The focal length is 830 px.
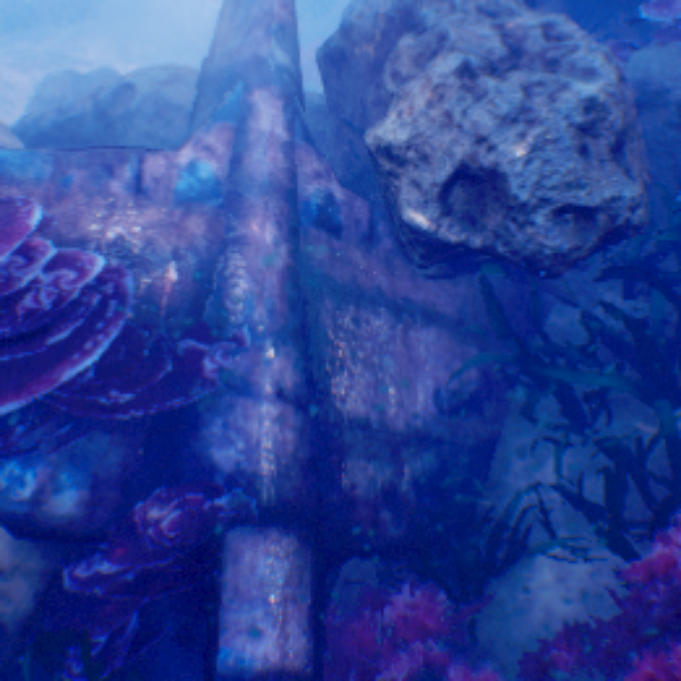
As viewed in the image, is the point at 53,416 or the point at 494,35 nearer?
the point at 53,416

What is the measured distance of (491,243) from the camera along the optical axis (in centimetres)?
537

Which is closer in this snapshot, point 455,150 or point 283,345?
point 455,150

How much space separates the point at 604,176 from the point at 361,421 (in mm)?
2475

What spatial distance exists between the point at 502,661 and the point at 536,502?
128 cm

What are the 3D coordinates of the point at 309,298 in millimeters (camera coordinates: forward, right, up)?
(6391, -245, 362)

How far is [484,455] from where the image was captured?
6848 millimetres

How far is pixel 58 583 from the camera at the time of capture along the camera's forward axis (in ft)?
17.9

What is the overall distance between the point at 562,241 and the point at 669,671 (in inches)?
91.5

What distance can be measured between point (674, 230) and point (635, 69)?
1.82m

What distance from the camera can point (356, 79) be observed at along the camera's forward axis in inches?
292

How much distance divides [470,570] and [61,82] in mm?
12556

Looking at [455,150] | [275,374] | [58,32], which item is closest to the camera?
[455,150]

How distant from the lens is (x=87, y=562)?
524 centimetres

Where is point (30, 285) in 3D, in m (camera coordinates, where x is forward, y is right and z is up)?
(5.09, -1.91, 0.37)

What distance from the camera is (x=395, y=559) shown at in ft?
20.7

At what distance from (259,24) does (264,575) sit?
4763 mm

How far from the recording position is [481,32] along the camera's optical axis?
5.94m

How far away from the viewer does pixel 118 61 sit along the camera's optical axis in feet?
63.8

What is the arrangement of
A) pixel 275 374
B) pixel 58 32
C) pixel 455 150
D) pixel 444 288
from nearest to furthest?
1. pixel 455 150
2. pixel 275 374
3. pixel 444 288
4. pixel 58 32

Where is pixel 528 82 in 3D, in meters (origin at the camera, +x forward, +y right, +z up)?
(5.35, 1.24, 1.73)

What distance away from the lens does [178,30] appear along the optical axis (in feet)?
68.3
